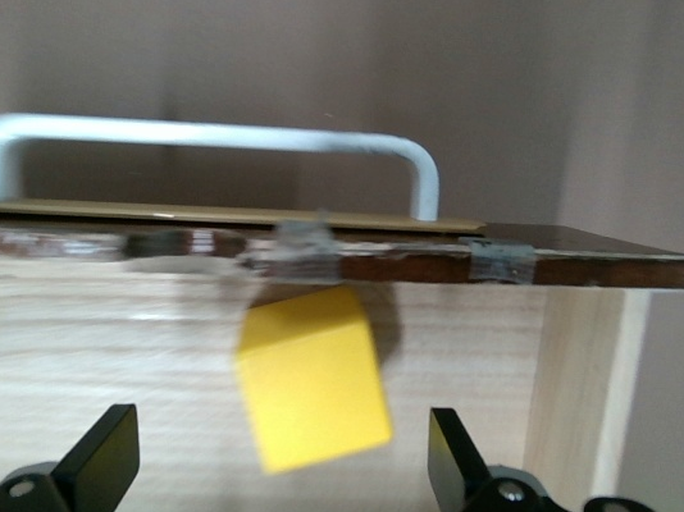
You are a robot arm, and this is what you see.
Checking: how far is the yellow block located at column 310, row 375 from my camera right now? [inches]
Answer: About 7.5 in
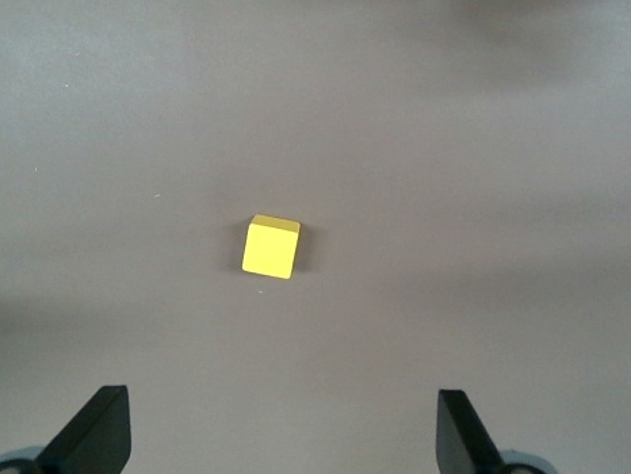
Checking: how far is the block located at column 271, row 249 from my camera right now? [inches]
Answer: About 20.7 in
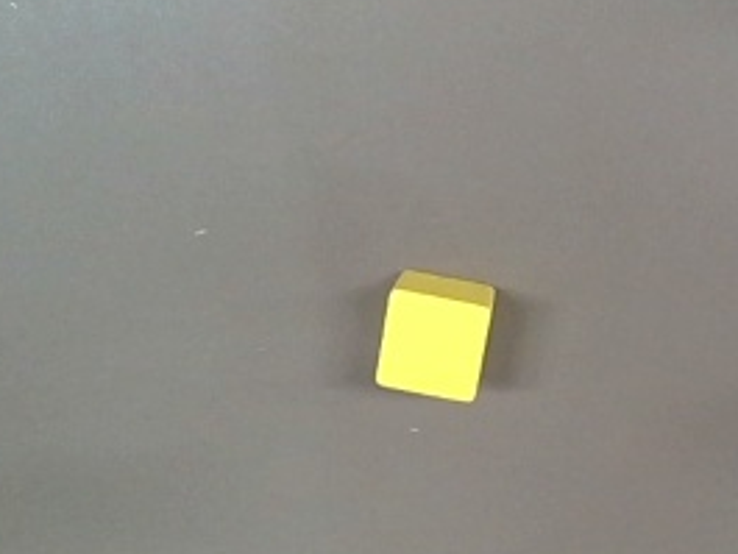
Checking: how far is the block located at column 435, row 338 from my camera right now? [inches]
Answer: About 20.6 in
